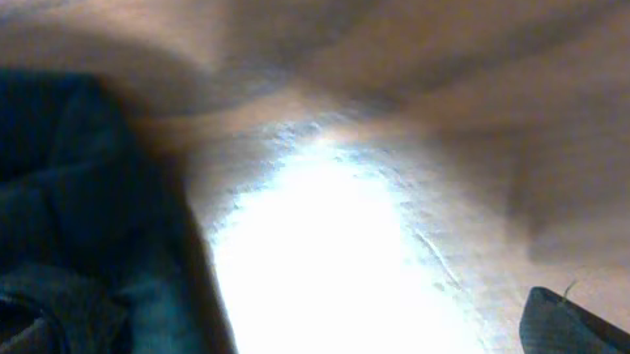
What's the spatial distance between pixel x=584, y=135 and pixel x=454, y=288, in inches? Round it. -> roughly 2 inches
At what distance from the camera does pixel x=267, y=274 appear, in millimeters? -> Approximately 126 millimeters.
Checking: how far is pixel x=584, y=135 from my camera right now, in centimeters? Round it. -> I'd say 10 centimeters.
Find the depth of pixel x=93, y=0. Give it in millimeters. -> It's 108 millimeters away.
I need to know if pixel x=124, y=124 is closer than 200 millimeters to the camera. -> Yep
